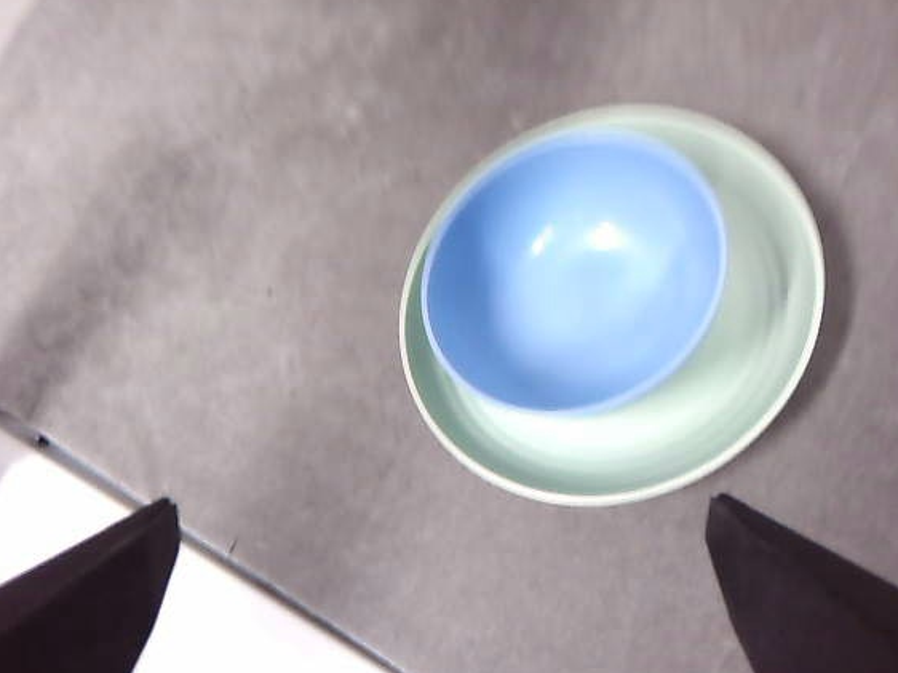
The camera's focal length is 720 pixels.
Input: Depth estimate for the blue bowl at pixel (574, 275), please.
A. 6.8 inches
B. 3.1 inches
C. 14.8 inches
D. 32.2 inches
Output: C. 14.8 inches
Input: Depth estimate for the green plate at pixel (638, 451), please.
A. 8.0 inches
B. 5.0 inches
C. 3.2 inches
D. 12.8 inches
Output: D. 12.8 inches
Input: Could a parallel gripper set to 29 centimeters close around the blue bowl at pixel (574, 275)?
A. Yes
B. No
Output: A. Yes
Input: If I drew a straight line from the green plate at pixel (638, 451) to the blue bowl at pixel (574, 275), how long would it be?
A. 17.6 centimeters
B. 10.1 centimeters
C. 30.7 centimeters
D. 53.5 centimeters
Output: B. 10.1 centimeters
